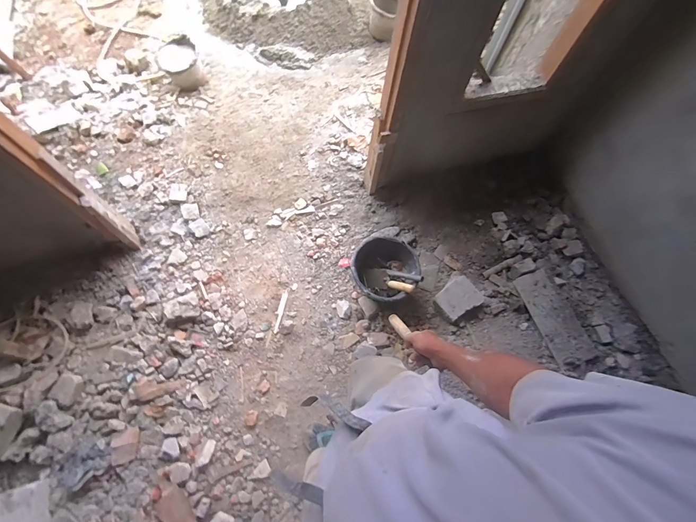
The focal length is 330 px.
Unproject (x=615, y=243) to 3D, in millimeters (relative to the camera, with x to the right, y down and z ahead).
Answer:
(1071, -69, 1306)

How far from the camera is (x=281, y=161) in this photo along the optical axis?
165.0cm

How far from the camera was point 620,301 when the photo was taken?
1.37 metres

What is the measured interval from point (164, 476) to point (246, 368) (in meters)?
0.41

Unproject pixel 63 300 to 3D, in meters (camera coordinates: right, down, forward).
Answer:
(-1.109, 0.154, 1.269)

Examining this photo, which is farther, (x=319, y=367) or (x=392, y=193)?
(x=392, y=193)

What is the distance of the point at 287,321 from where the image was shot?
1.35 m

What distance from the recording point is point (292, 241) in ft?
4.90

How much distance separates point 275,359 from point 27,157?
3.280ft

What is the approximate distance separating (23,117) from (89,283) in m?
0.94

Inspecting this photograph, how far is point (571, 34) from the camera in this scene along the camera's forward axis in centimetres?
115.3

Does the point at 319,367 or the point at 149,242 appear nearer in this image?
the point at 319,367

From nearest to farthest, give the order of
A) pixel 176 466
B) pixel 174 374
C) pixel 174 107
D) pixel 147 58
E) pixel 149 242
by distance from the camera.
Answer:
1. pixel 176 466
2. pixel 174 374
3. pixel 149 242
4. pixel 174 107
5. pixel 147 58

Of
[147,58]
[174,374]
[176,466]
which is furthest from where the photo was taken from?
[147,58]

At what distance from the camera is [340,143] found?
5.629 ft

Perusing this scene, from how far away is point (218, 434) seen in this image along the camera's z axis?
1.17 m

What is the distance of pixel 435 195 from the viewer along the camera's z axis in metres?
1.50

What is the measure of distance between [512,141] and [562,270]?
0.62 meters

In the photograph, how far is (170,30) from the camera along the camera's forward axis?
209.5 centimetres

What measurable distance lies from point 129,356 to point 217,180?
2.803 feet

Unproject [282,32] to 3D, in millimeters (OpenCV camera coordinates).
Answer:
(-414, -1431, 2047)

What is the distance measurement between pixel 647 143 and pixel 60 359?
2241mm

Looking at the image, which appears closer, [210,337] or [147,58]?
[210,337]
